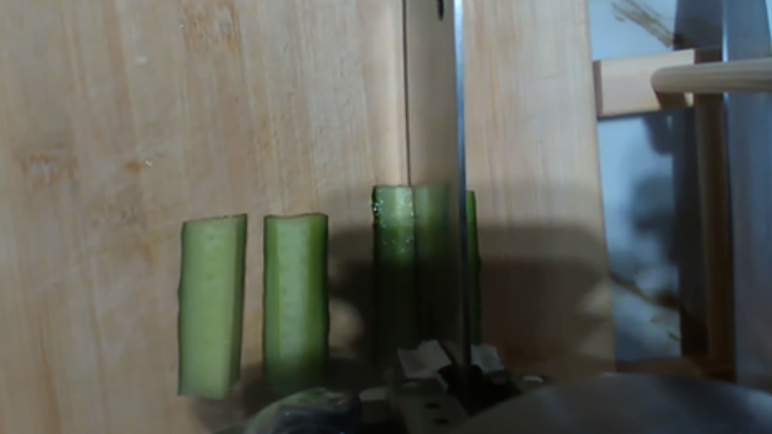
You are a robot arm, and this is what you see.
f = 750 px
Judging from the image, the cucumber at (211, 236) is about 6 centimeters long.
The width across the cucumber at (211, 236) works out to 2 centimeters.
From the lens, the cucumber at (211, 236) is about 25 centimeters away.
Looking through the camera, the wooden board at (144, 42) is about 25 centimeters away.
